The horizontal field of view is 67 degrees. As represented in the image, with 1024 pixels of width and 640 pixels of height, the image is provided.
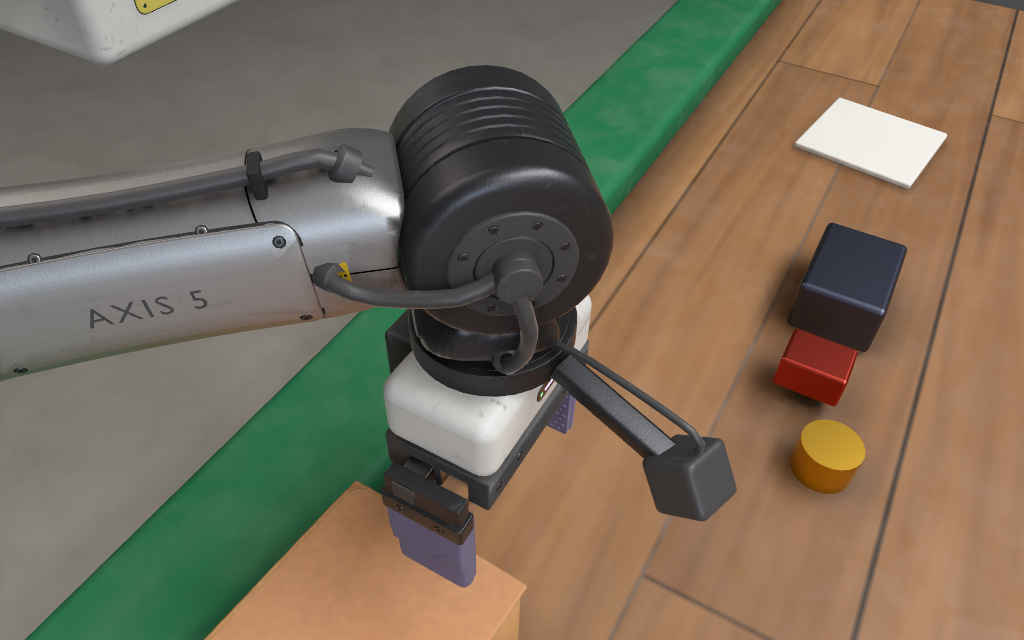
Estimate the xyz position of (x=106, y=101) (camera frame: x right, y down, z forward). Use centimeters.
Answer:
(-133.4, -71.9, 255.5)

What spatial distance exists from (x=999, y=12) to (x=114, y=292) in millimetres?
1304

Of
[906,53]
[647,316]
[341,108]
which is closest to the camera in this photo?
[647,316]

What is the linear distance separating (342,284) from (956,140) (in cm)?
87.6

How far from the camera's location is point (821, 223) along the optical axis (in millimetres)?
779

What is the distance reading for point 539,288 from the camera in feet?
0.818

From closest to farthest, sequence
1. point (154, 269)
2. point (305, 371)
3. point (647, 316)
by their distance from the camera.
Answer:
point (154, 269), point (305, 371), point (647, 316)

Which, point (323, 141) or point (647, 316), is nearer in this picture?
point (323, 141)

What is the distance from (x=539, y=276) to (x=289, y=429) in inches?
13.49

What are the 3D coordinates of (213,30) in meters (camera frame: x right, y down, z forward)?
(-1.126, -1.092, 2.929)

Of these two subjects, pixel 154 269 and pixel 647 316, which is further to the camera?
pixel 647 316

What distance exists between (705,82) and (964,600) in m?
0.616

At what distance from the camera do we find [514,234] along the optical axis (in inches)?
9.59

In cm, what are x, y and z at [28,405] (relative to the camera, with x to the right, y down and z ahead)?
(-103.8, 18.4, 166.7)

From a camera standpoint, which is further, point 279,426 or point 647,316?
point 647,316

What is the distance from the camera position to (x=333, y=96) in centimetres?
260.1

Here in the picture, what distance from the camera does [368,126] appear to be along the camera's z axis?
8.112 ft

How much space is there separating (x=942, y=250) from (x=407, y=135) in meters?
0.663

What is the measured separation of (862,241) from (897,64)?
1.558ft

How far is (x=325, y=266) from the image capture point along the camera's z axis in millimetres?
252

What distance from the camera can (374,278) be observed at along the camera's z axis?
260 millimetres

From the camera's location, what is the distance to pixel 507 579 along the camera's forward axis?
410 mm

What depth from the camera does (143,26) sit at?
66.6cm
